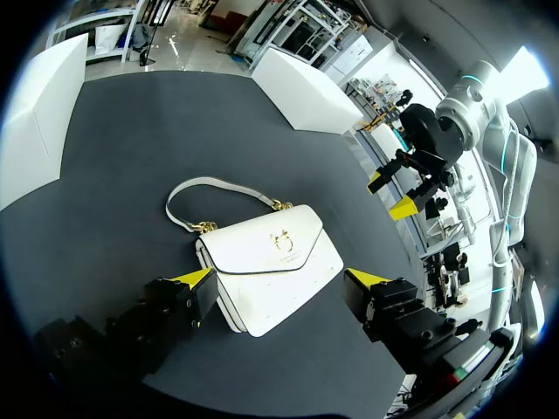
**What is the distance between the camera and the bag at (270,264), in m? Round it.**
0.22 m

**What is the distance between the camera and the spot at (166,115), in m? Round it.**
0.29 m

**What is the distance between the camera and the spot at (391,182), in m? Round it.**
1.06 m

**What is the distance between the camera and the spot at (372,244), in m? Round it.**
0.51 m

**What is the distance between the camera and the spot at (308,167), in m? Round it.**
0.49 m

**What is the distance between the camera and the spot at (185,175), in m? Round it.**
0.27 m

